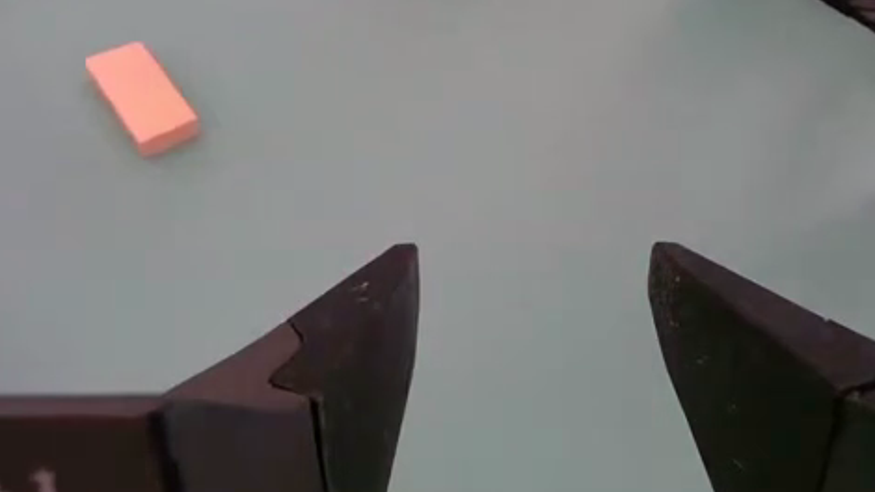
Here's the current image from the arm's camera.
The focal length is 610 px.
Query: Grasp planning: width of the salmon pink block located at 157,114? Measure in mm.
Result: Approximately 30mm.
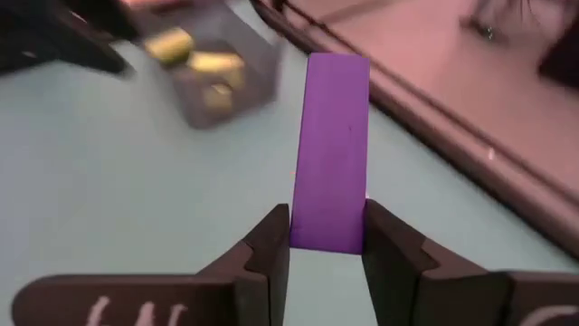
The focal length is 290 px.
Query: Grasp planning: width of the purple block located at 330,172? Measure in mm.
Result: Approximately 24mm.
